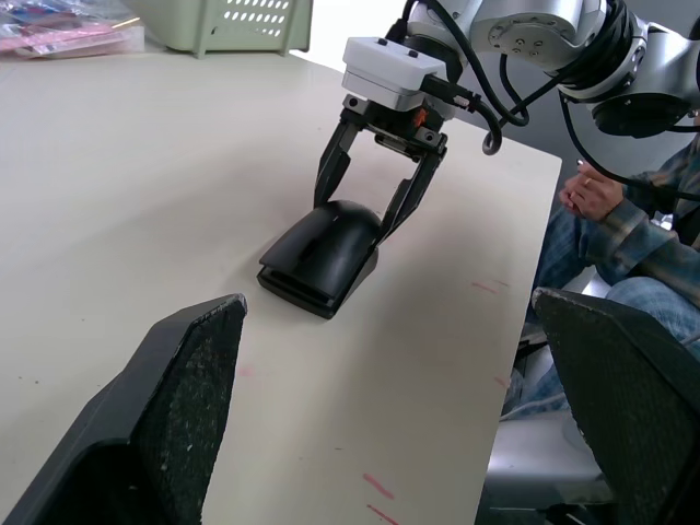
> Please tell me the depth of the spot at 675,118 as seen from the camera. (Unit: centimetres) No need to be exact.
Approximately 34 cm
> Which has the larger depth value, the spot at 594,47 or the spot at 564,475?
The spot at 564,475
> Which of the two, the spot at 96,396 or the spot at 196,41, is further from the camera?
The spot at 196,41
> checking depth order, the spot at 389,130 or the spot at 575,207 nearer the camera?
The spot at 389,130
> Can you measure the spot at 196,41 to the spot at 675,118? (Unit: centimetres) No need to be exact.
Approximately 61 cm
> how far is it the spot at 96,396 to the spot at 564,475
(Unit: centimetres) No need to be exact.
Approximately 47 cm
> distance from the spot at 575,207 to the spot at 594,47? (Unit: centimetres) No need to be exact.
Approximately 63 cm
